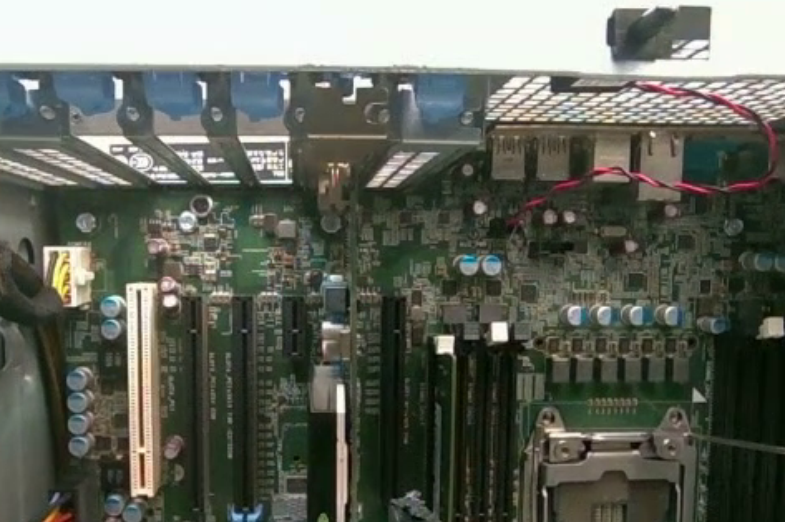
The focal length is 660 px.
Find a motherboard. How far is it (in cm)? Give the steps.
Pixel: (289, 368)
Edge pixels: (84, 460), (713, 385)
Span in the image = sqrt((713 - 84)^2 + (460 - 385)^2) = 633 px
Physical span ≈ 27.1 cm
Distance from the camera = focal length * physical span / span in the image = 660 * 27.1 / 633 = 28.3 cm
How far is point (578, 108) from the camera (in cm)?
21.3
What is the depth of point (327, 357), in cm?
21.1
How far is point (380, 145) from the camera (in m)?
0.165
